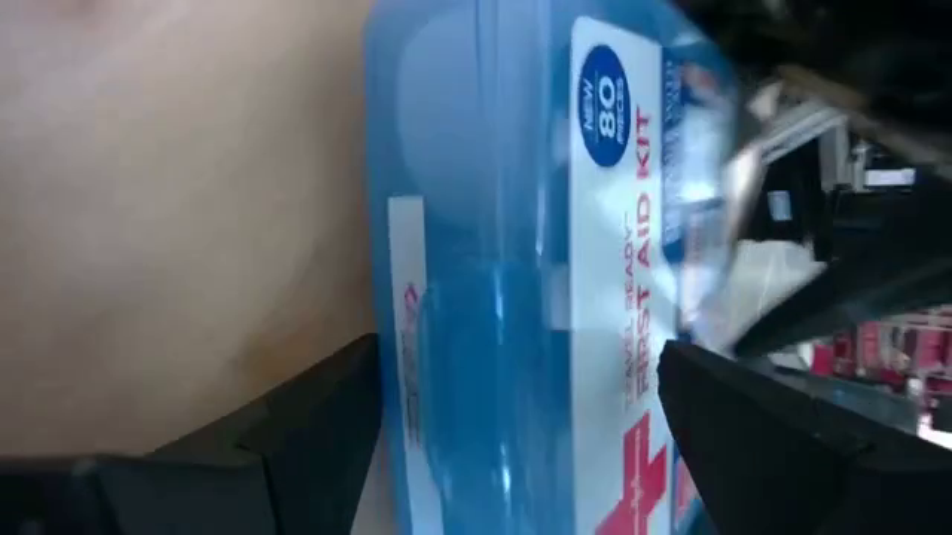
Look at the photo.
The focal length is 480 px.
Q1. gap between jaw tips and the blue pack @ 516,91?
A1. 5.8 cm.

